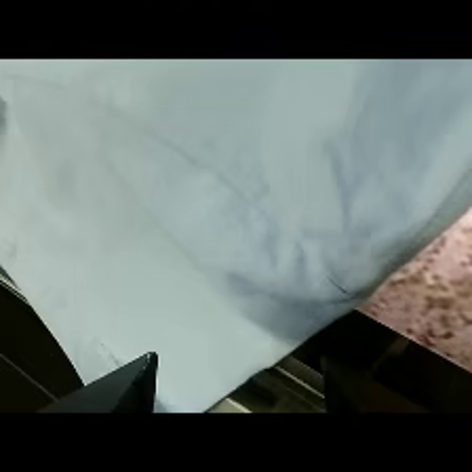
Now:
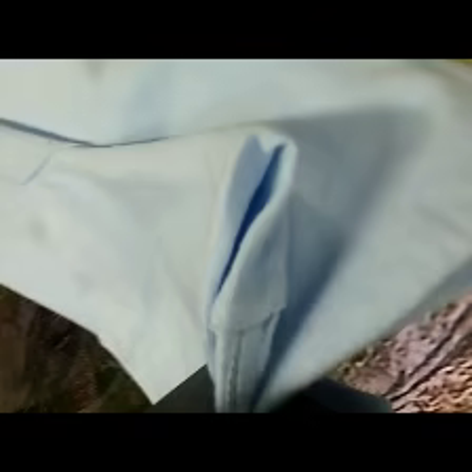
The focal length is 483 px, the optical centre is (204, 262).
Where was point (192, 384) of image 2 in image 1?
on the gripper
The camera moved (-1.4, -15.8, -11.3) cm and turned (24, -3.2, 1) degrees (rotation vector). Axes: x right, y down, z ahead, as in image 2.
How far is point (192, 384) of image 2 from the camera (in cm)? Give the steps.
In image 1: it moves with the camera, so can't triangulate
Depth by eye ≈ 13.2 cm
